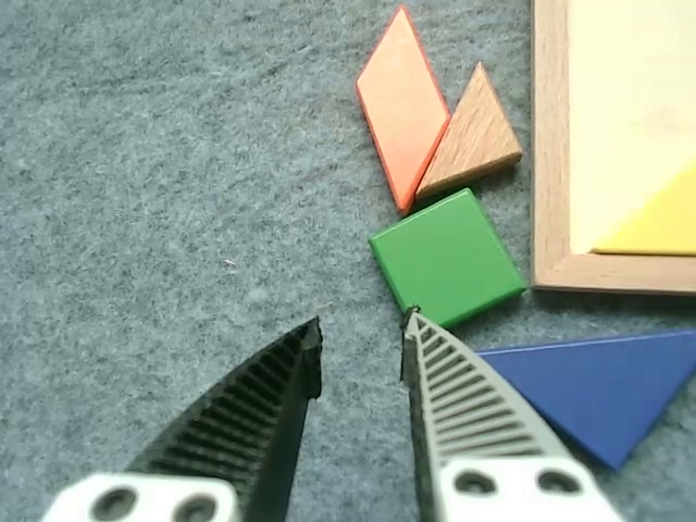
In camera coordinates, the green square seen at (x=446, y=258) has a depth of 14.6 centimeters.
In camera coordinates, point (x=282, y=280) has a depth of 16.6 centimeters.
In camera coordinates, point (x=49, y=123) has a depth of 20.4 centimeters.
